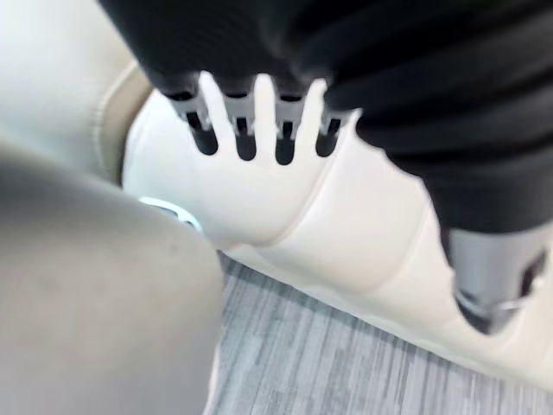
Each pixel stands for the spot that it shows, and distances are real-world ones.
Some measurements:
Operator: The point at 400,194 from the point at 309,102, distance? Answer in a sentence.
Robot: The segment joining the point at 400,194 and the point at 309,102 has a length of 19.6 cm.
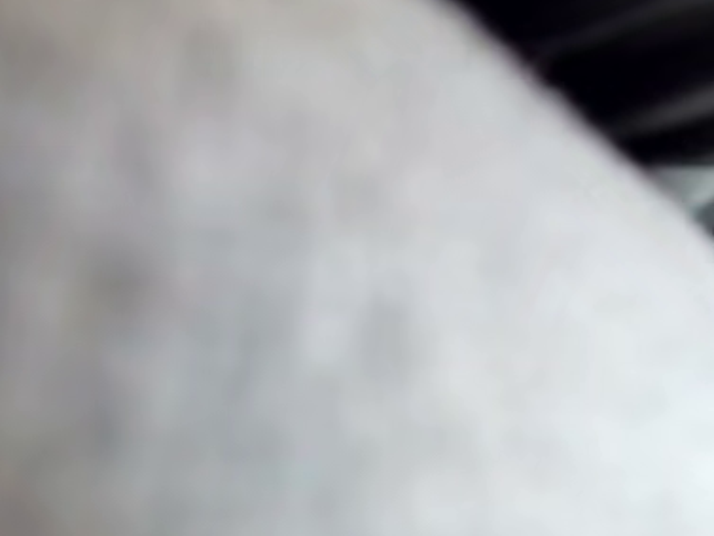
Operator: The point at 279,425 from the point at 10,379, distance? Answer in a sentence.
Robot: The segment joining the point at 279,425 and the point at 10,379 has a length of 3.3 cm.
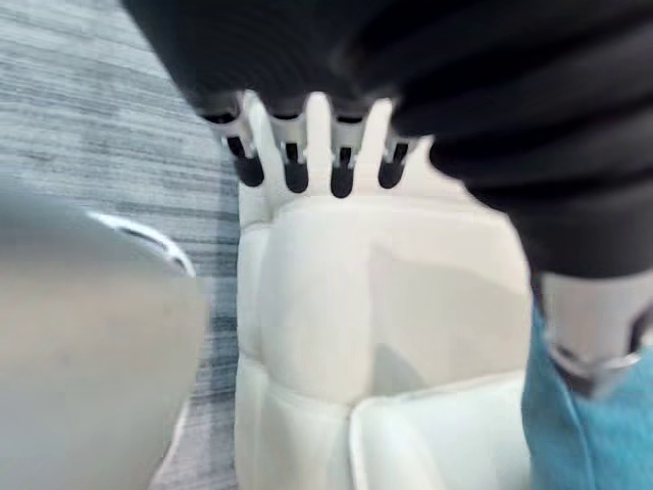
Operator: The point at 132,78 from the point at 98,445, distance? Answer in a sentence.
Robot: The segment joining the point at 132,78 and the point at 98,445 has a length of 63.7 cm.
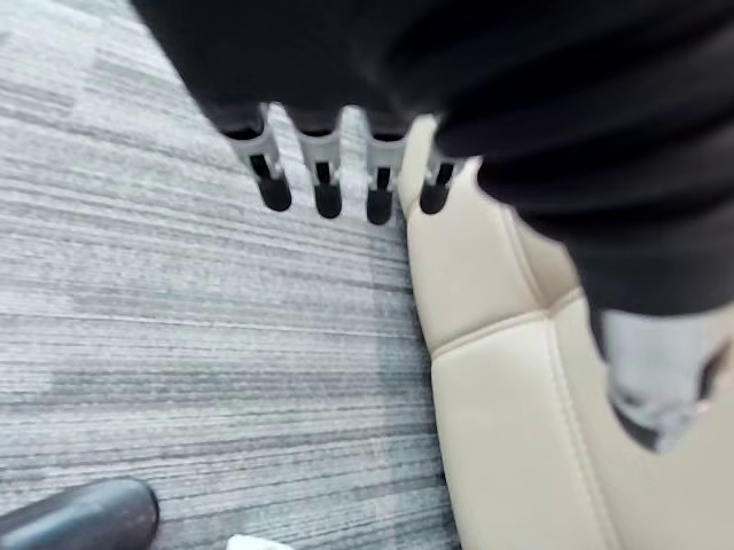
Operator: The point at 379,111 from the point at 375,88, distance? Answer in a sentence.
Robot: The segment joining the point at 379,111 and the point at 375,88 has a length of 1.0 cm.
